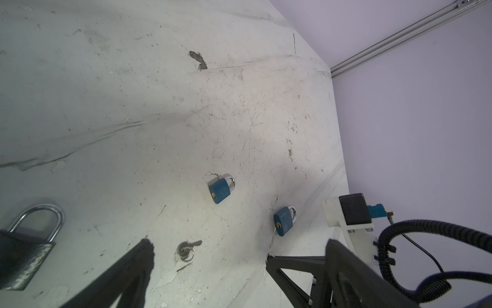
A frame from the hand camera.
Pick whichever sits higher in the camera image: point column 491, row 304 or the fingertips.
the fingertips
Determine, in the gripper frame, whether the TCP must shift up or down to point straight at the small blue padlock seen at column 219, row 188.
down
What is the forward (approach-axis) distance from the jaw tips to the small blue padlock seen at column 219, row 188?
approximately 0.128 m
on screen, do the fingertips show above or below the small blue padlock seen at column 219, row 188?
below
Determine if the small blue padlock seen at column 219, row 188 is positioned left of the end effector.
yes
